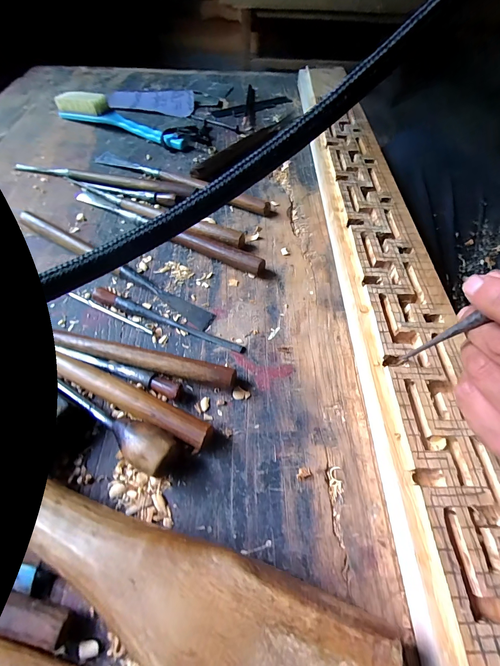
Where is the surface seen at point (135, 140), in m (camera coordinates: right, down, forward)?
(-0.173, -0.292, 0.452)

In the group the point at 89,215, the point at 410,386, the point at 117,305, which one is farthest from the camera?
the point at 89,215

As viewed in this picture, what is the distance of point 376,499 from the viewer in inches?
8.03

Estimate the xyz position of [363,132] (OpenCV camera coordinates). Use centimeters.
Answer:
(16.1, -28.5, 42.4)

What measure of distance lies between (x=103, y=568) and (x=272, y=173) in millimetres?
444

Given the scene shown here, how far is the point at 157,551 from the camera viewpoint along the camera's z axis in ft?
0.513

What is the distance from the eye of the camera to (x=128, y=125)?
17.79 inches

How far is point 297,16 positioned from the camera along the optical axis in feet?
4.565

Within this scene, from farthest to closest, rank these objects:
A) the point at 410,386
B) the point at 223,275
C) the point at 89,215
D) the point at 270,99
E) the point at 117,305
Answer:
the point at 270,99, the point at 89,215, the point at 223,275, the point at 117,305, the point at 410,386

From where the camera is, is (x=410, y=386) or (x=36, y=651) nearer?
(x=36, y=651)

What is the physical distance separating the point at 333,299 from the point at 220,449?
176 mm

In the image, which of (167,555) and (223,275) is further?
(223,275)

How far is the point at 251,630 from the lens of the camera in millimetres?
137

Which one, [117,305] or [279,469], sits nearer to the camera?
[279,469]

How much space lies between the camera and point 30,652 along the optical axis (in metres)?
0.154

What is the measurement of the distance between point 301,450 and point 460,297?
0.326 meters

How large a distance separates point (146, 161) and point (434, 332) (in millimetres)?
421

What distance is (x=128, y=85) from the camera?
0.539 metres

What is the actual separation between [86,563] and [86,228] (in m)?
0.324

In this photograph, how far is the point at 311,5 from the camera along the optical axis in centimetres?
137.1

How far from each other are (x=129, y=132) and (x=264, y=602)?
0.569 metres

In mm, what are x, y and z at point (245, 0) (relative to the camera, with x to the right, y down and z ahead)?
(-21, -1506, 1351)

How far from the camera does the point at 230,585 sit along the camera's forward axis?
0.146 meters
